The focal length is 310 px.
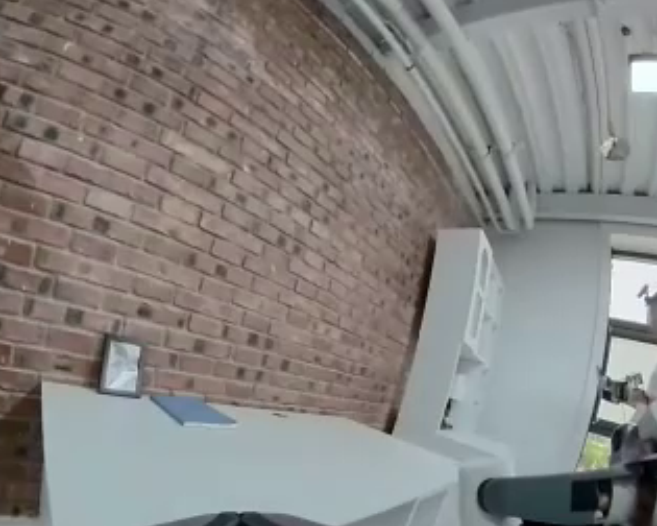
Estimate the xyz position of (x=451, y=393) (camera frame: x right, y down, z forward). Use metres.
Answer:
(0.856, 0.808, 2.019)

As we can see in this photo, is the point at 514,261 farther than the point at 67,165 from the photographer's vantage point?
Yes

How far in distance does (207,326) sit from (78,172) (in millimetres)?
531

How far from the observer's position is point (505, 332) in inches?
101.65

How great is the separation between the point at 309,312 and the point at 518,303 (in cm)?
219.3

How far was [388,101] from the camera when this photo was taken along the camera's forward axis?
1.704 meters

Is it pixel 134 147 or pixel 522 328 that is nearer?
pixel 134 147

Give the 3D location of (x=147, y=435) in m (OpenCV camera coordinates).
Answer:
(-0.302, 0.285, 0.419)

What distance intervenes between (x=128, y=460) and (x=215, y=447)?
0.646 ft

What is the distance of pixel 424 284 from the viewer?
1.968m

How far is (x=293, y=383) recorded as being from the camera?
1.110m

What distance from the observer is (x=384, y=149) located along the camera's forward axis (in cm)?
163.4

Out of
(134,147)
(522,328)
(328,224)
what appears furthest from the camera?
(522,328)

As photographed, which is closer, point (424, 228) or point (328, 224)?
point (328, 224)

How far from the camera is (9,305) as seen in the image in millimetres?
456

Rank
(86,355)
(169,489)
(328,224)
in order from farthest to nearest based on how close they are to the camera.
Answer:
1. (328,224)
2. (86,355)
3. (169,489)

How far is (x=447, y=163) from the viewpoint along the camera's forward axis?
2297mm

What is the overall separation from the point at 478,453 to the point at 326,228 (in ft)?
4.185

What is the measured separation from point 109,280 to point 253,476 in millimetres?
569

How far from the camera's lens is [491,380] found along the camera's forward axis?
2.476 m

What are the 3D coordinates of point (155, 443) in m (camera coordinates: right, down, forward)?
(-0.271, 0.283, 0.396)

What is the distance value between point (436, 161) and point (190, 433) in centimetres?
213.5

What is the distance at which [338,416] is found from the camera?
52.75 inches
